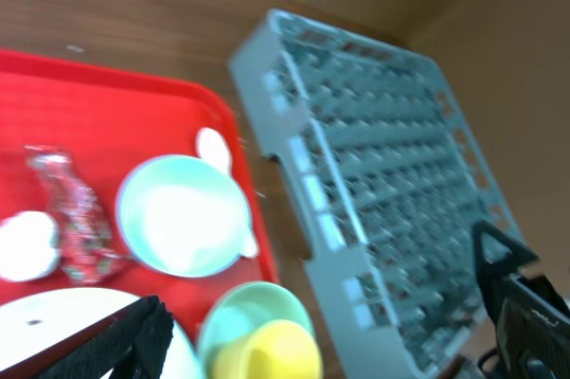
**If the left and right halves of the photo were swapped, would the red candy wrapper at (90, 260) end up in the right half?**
yes

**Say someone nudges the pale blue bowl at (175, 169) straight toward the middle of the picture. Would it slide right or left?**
right

